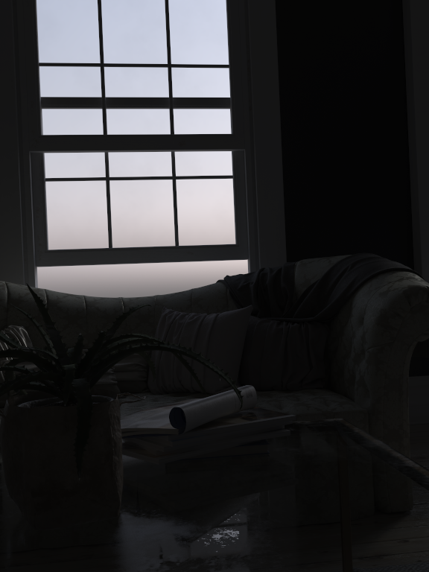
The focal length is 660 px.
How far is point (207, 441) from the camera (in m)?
1.529
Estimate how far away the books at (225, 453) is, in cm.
153.5
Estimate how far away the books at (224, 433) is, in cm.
152.7
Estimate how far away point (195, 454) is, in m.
1.514
